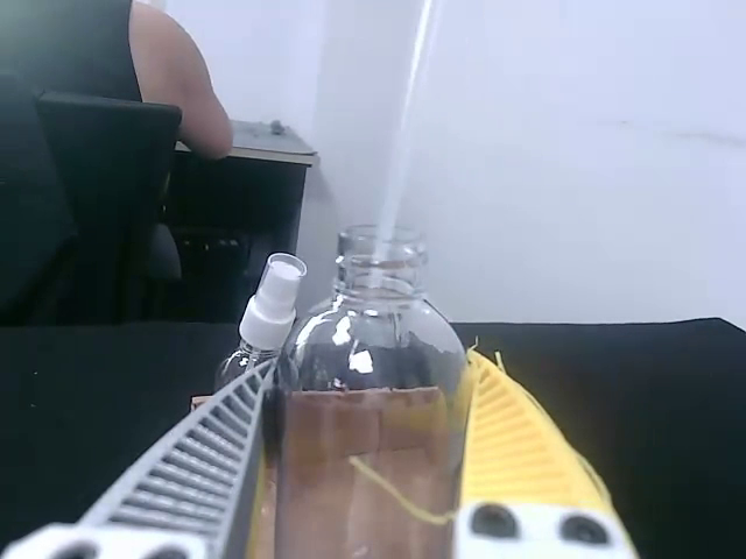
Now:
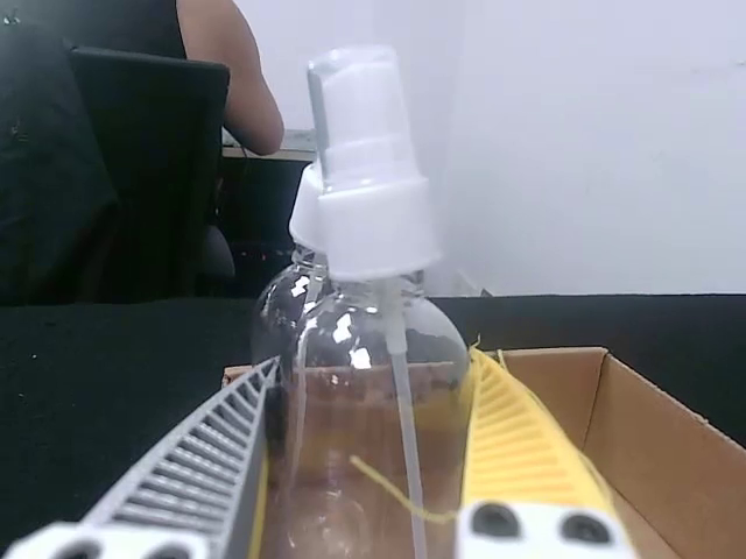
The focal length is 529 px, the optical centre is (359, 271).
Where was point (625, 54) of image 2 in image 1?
[534, 90]
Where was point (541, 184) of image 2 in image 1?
[463, 195]
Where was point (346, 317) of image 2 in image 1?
moved
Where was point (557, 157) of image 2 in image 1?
[477, 173]
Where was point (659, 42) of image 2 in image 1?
[560, 84]
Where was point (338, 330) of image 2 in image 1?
moved
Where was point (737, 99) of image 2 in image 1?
[616, 143]
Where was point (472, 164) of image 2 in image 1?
[406, 169]
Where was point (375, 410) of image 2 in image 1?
moved
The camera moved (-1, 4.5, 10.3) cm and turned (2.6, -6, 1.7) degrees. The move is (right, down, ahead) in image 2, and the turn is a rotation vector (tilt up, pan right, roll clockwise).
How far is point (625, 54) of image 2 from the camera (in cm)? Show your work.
In image 1: (534, 90)
Lens distortion: small
Corrected for the turn = (534, 90) rotated by (-2.6, 6, -1.7) degrees = (589, 104)
Disparity in y = 104 - 54 = 50 px
Pixels from centre = 104 - 271 = -167 px
Depth = (focal length * move down - pixels from centre * move ahead) / disparity = (529 * 4.5 - (-167) * 10.3) / 50 = (2380.5 - (-1720.1)) / 50 = 4100.6 / 50 = 82.0 cm
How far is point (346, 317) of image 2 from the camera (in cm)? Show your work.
In image 1: it moved, so can't triangulate
Depth ~ 10.9 cm
